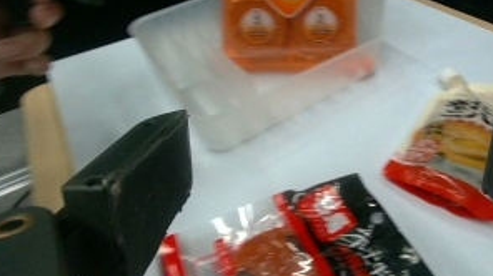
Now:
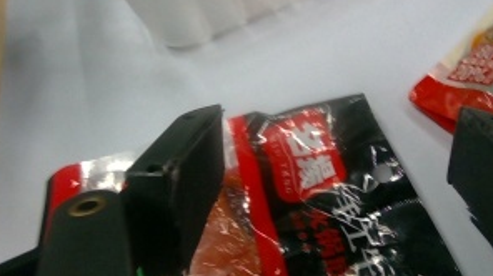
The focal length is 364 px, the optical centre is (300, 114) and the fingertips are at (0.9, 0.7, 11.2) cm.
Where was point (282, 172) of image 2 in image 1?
[315, 224]
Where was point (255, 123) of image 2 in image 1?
[291, 197]
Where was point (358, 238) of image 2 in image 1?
[370, 257]
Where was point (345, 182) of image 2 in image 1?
[357, 226]
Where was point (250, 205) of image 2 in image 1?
[304, 245]
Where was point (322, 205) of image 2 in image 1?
[345, 241]
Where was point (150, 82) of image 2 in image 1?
[203, 175]
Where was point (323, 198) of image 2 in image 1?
[345, 237]
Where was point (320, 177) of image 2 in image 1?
[341, 225]
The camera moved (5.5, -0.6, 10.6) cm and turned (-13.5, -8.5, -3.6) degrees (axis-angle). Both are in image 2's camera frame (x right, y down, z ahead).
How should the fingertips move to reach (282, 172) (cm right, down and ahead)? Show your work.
In image 1: (315, 224)
Lens distortion: small
With the camera's turn undone = (315, 224) rotated by (13.5, 8.5, 3.6) degrees = (364, 138)
Disparity in x = 364 - 282 = 82 px
Pixels from centre = 364 - 300 = 64 px
Depth = (focal length * move right - pixels from centre * move ahead) / disparity = (364 * 5.5 - 64 * 10.6) / 82 = (2002 - 678.4) / 82 = 1323.6 / 82 = 16.1 cm
Right of the camera = (x - centre x) * depth / focal length = (282 - 300) * 16.1 / 364 = -0.8 cm
Down from the camera = (y - centre y) * depth / focal length = (172 - 114) * 16.1 / 364 = 2.6 cm
From the fingertips = (right, down, depth) - fingertips = (-0.8, 2.6, 16.1) - (0.9, 0.7, 11.2) = (-1.7, 1.9, 4.9) cm
If I closed now, would that point be between the fingertips? no
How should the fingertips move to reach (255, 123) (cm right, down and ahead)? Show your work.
In image 1: (291, 197)
Lens distortion: small
With the camera's turn undone = (291, 197) rotated by (13.5, 8.5, 3.6) degrees = (343, 111)
Disparity in x = 343 - 255 = 88 px
Pixels from centre = 343 - 300 = 43 px
Depth = (focal length * move right - pixels from centre * move ahead) / disparity = (364 * 5.5 - 43 * 10.6) / 88 = (2002 - 455.8) / 88 = 1546.2 / 88 = 17.6 cm
Right of the camera = (x - centre x) * depth / focal length = (255 - 300) * 17.6 / 364 = -2.2 cm
Down from the camera = (y - centre y) * depth / focal length = (123 - 114) * 17.6 / 364 = 0.4 cm
From the fingertips = (right, down, depth) - fingertips = (-2.2, 0.4, 17.6) - (0.9, 0.7, 11.2) = (-3.1, -0.3, 6.4) cm
If I closed now, would that point be between the fingertips? no
